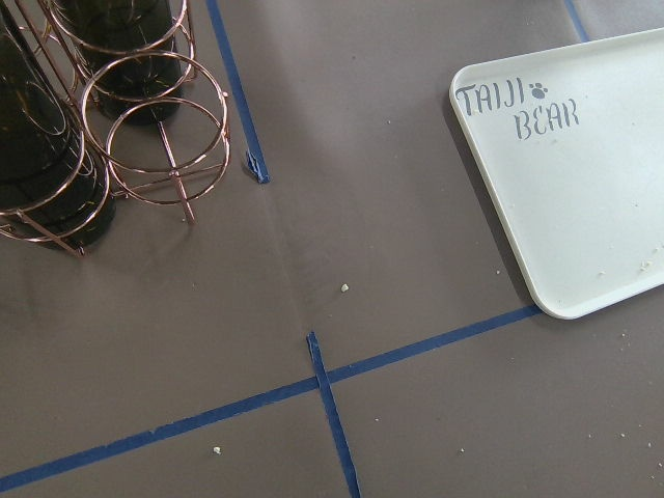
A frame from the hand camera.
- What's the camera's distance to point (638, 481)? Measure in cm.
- 42.8 centimeters
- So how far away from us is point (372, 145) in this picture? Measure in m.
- 0.458 meters
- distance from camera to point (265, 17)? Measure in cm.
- 46.9 centimeters
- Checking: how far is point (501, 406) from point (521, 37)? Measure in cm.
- 38.8 centimeters
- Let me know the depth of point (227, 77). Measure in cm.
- 44.6 centimeters
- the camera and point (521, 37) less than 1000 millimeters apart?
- yep
